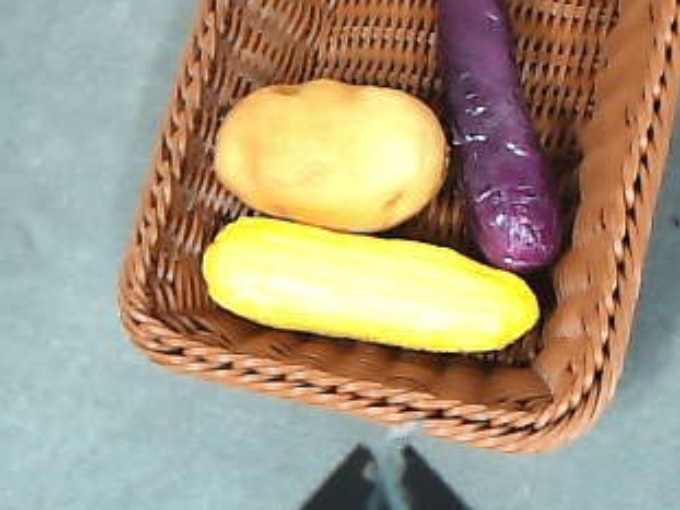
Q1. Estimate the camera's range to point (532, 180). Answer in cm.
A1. About 36.7 centimetres.

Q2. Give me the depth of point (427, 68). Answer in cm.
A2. About 43.3 centimetres.

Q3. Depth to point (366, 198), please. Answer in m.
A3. About 0.370 metres.

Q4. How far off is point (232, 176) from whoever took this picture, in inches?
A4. About 15.0 inches.

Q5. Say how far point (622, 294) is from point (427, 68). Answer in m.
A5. About 0.148 metres.

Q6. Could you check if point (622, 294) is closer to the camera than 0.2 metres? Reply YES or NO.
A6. NO.

